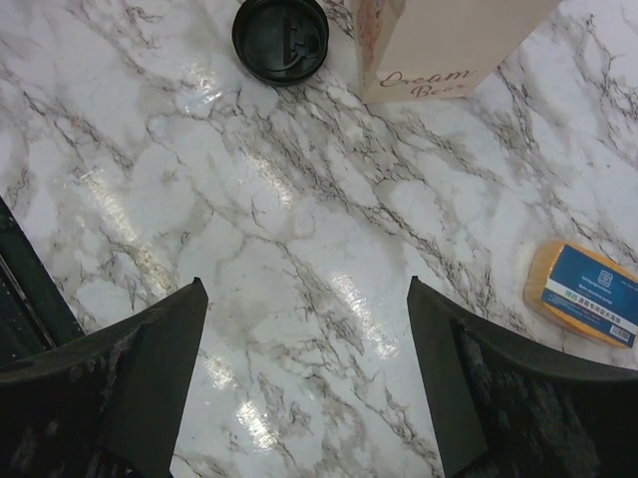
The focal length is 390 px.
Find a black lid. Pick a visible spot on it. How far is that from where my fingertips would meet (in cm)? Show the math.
Where the fingertips would meet: pixel (305, 292), depth ~ 14.9 cm
Black lid: pixel (280, 35), depth ~ 38.3 cm
Forward = object depth - fingertip depth = 38.3 - 14.9 = 23.4 cm
Right of the fingertips ~ -3.4 cm
Down from the fingertips ~ -22.3 cm
Total distance = sqrt(forward**2 + right**2 + down**2) = sqrt(23.4**2 + (-3.4)**2 + (-22.3)**2) = 32.5 cm
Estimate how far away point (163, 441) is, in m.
0.109
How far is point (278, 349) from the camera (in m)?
0.373
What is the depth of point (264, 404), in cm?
36.7
